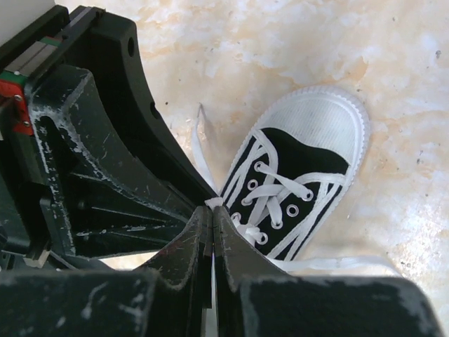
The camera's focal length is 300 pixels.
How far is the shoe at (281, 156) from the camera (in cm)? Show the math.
Physical size ≈ 8.7 cm
Edges: (249, 133), (341, 198)
Size in the image = √((341 − 249)² + (198 − 133)²) = 113 px
Depth = focal length × physical size / size in the image = 300 × 8.7 / 113 = 23.1 cm
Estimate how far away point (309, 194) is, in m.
0.218
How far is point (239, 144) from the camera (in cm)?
29.3
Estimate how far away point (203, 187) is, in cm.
16.3
